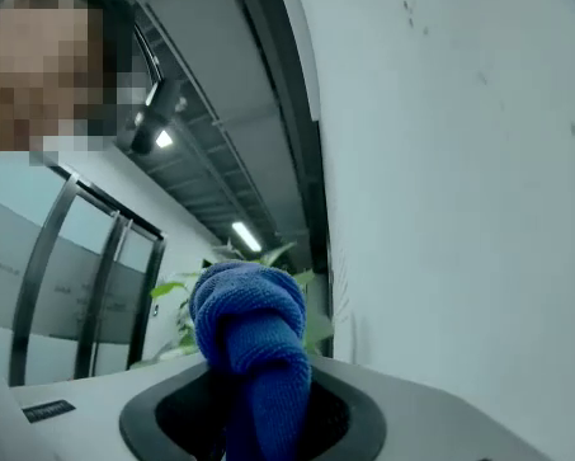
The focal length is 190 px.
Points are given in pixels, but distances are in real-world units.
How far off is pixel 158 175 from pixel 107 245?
54.65 inches

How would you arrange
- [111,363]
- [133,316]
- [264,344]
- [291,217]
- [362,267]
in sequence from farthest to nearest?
[291,217], [133,316], [111,363], [362,267], [264,344]

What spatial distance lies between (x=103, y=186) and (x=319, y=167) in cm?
297.0

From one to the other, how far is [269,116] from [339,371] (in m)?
2.033

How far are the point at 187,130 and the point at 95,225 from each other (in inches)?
67.07

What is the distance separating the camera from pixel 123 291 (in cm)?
202.4

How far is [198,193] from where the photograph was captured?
10.316 feet

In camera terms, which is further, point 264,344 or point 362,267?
point 362,267

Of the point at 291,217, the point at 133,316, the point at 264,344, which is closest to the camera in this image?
the point at 264,344

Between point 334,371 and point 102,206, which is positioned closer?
point 334,371

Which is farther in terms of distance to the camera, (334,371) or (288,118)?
(288,118)

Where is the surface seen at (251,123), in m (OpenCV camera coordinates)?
(-0.324, -1.062, 1.781)

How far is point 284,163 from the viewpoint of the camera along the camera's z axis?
2.271m

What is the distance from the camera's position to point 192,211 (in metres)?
3.608

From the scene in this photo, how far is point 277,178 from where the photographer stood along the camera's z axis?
2.494m

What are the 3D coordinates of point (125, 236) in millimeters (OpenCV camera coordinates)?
(-2320, 37, 2186)

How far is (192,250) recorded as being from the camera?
360.0cm

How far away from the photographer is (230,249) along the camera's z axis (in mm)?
4308

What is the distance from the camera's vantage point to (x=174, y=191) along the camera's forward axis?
303.2 centimetres

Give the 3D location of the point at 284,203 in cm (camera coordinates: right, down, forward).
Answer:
(-3.5, -41.1, 296.8)

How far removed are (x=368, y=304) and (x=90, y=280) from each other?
2.860 m

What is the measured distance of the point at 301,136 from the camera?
2259mm

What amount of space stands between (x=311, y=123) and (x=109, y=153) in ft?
8.892
